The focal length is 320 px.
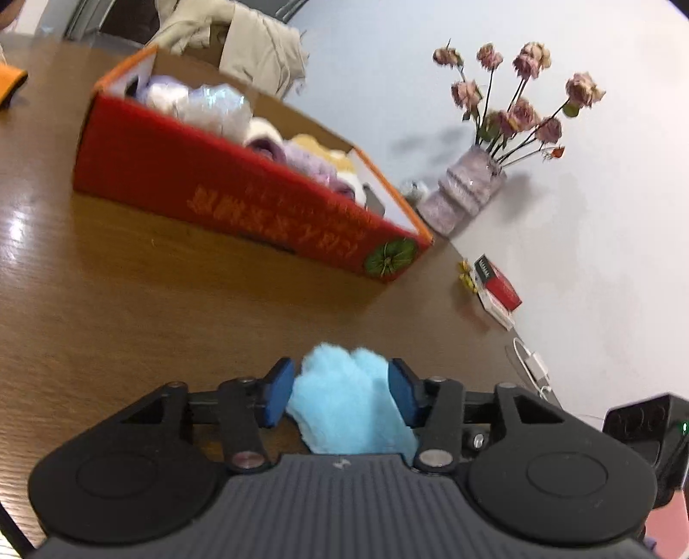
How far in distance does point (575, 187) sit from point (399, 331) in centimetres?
66.7

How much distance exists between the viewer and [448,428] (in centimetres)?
7.2

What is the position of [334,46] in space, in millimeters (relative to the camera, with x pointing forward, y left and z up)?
(1480, 51, 1388)

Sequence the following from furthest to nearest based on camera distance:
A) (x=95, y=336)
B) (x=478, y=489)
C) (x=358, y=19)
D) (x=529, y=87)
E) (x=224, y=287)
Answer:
(x=358, y=19) → (x=529, y=87) → (x=224, y=287) → (x=95, y=336) → (x=478, y=489)

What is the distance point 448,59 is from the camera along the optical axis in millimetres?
641

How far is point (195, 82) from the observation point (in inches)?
11.63

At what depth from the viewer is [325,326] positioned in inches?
9.25

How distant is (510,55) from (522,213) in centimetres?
58.5

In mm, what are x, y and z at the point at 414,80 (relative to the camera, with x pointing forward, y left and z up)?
(1029, -273, 790)

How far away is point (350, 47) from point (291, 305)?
172.5 centimetres

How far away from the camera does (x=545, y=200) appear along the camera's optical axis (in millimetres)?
670

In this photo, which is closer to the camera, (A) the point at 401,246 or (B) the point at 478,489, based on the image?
(B) the point at 478,489

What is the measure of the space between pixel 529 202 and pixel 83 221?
0.862 meters

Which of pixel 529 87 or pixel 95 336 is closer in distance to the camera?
pixel 95 336

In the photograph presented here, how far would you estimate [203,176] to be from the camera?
7.14 inches

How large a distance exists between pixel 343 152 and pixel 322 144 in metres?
0.038

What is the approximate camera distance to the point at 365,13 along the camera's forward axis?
1.341 m

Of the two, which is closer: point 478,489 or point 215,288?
point 478,489

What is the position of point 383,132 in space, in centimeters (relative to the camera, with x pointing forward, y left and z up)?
(110.8, -15.0, 58.2)

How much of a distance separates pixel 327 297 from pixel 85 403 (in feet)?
0.640

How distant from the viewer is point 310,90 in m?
1.549

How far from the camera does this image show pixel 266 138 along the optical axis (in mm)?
232

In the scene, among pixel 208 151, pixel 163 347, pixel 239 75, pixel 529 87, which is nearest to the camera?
pixel 163 347
